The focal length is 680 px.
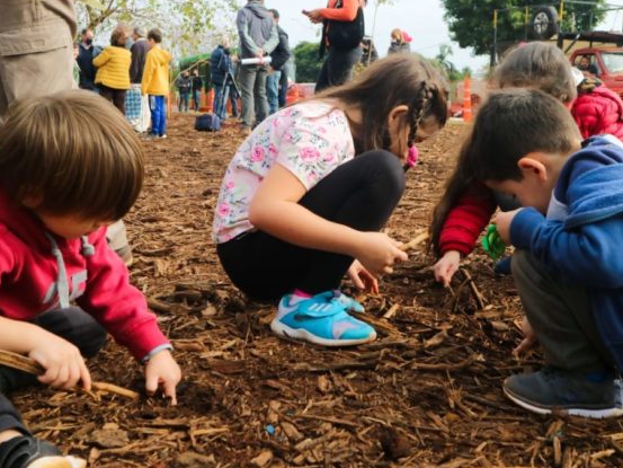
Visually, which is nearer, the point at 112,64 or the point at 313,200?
the point at 313,200

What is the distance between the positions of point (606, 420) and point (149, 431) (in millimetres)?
1131

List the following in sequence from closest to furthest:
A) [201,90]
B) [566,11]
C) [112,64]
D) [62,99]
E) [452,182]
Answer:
[62,99] < [452,182] < [112,64] < [201,90] < [566,11]

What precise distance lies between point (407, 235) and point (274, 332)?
1.54 metres

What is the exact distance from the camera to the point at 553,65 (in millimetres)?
2728

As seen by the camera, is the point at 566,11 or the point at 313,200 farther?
the point at 566,11

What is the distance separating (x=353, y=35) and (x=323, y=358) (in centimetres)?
483

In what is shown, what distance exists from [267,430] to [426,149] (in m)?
6.49

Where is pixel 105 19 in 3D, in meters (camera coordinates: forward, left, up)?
(12.51, 3.79, 3.94)

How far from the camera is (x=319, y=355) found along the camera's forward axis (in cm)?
208

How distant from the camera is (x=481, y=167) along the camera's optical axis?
2003 millimetres

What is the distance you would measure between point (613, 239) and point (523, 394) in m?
0.52

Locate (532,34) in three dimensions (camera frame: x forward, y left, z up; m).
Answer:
(21.42, -6.98, 6.30)

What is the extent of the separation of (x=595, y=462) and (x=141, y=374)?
1.17 metres

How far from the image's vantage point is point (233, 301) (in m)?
2.51

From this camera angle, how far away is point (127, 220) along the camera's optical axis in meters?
3.98

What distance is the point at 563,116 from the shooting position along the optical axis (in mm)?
1905

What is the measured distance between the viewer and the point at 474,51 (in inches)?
1847

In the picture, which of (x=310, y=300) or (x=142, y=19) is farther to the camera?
(x=142, y=19)

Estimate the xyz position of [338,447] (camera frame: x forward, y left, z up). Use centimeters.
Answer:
(157, -6, -49)

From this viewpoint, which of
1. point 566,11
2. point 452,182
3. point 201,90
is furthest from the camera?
point 566,11

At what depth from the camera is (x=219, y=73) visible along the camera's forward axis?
12609mm

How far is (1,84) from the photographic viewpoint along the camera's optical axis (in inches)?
108
